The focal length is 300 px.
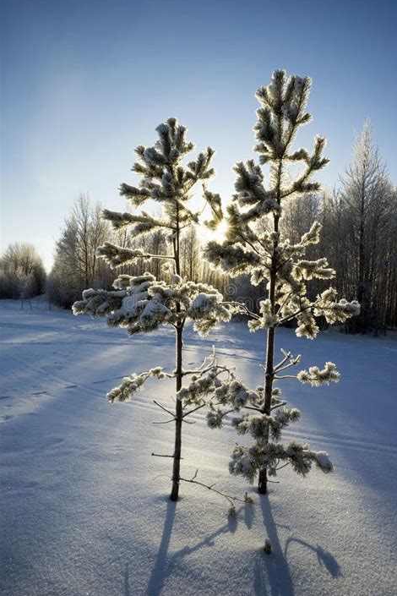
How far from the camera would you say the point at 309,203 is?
20.1m

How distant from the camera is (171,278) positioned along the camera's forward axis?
3244mm

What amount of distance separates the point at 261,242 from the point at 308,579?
3213 mm

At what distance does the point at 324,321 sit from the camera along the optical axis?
60.0 ft

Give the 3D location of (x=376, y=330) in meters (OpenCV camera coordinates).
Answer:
(9.29, 1.71, 15.72)

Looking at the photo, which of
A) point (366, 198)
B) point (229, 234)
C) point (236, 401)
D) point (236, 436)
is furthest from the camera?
point (366, 198)

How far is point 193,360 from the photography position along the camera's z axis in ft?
33.4

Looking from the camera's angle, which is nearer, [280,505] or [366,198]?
[280,505]

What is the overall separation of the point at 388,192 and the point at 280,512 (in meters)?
19.7

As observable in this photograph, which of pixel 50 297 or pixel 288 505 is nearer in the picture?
pixel 288 505

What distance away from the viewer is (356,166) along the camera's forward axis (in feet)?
55.6

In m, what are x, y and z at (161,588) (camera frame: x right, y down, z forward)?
(-0.31, 2.45, 2.55)

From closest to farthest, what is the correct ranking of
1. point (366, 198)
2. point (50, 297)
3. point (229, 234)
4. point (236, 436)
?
point (229, 234), point (236, 436), point (366, 198), point (50, 297)

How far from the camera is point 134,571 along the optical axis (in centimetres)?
270

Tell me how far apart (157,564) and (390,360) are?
10.4 metres

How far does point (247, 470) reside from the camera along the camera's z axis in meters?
2.85

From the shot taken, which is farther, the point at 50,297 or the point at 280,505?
the point at 50,297

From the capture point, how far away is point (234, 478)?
4.13 meters

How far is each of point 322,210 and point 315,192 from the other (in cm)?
2069

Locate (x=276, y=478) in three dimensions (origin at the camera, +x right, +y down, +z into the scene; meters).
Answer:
(1.08, 2.49, 4.18)

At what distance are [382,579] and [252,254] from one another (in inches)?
126

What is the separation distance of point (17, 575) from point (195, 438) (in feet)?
10.3

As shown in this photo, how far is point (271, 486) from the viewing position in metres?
4.00
